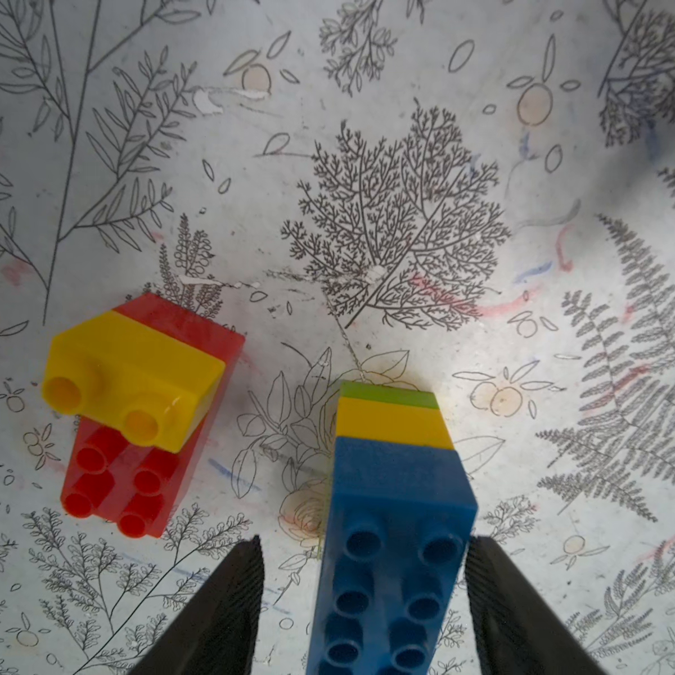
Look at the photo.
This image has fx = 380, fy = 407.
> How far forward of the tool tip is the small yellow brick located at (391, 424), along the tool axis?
2.1 centimeters
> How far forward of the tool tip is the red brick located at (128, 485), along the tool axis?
1.9 centimeters
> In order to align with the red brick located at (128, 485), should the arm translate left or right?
left
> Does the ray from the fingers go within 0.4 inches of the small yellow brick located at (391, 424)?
no
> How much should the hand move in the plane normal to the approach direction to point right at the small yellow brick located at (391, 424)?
0.9 centimeters to the right / 2.2 centimeters up
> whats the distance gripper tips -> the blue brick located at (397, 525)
2.2 centimeters
